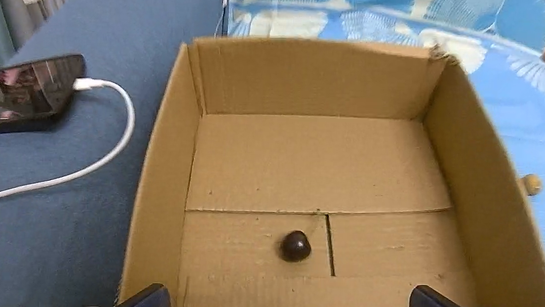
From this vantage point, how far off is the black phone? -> About 22cm.
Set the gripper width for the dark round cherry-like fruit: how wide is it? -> About 3cm.
